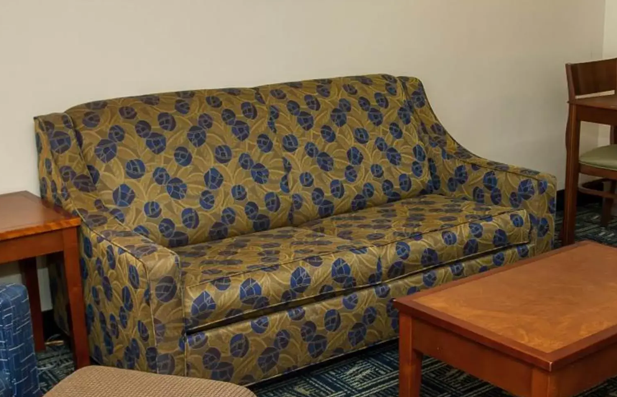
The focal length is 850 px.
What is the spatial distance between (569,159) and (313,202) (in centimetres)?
146

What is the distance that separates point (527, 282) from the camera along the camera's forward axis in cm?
257

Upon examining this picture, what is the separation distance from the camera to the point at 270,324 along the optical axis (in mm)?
2714

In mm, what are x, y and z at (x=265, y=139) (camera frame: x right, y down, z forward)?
(-168, -234, 3347)

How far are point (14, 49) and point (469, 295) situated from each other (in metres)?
1.81

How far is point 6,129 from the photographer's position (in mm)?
3078

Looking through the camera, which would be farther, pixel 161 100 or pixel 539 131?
pixel 539 131

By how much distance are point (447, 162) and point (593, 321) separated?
156 cm

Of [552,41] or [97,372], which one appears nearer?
[97,372]

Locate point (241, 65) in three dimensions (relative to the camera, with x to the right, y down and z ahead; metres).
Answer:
(-0.28, -0.55, 3.54)

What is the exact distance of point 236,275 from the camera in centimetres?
267

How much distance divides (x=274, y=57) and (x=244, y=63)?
0.50 feet

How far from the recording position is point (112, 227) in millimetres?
2743

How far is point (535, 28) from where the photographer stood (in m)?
4.52

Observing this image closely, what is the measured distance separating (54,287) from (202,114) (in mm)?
859

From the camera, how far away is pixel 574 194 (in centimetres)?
407

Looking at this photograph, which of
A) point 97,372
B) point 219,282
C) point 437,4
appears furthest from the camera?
point 437,4

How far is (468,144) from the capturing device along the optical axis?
14.3 ft

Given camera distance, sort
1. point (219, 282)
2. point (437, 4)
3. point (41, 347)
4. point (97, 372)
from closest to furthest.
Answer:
point (97, 372)
point (219, 282)
point (41, 347)
point (437, 4)

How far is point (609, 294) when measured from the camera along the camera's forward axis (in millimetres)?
2447

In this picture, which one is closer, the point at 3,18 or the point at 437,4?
the point at 3,18

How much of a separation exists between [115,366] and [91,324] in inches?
9.8

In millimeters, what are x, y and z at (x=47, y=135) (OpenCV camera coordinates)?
(-914, -220, 3003)
